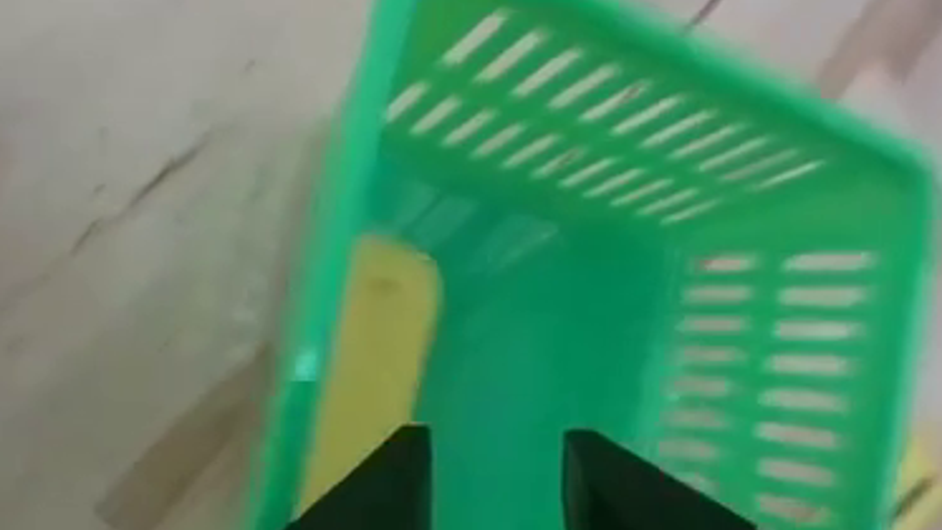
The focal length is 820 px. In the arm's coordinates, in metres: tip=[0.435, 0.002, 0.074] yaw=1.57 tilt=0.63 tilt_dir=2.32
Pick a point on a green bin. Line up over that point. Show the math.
Green bin: at (622, 288)
Where the gripper would land: (363, 437)
Offset right in the picture ≈ 0.067 m
Offset up in the picture ≈ 0.031 m
Picture right, in the arm's axes = (cos(yaw), sin(yaw)) = (cos(1.57), sin(1.57)) = (0.001, 1.000)
Picture up, in the arm's axes = (-sin(yaw), cos(yaw)) = (-1.000, 0.001)
Move = offset right * picture right + offset up * picture up = 0.067 * (0.001, 1.000) + 0.031 * (-1.000, 0.001) = (-0.031, 0.067) m
Goal = tip + move = (0.435, 0.002) + (-0.031, 0.067) = (0.404, 0.069) m
Distance to move = sqrt((-0.031)^2 + 0.067^2) = 0.074 m
Lined up to begin with (within 0.02 m)? 0.074 >= 0.02, so no
